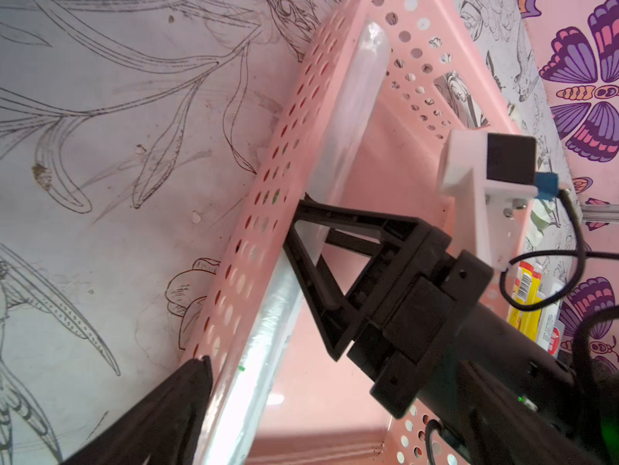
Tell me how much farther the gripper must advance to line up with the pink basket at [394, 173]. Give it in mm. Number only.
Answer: 189
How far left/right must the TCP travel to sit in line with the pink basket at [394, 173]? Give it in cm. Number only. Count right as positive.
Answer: 5.9
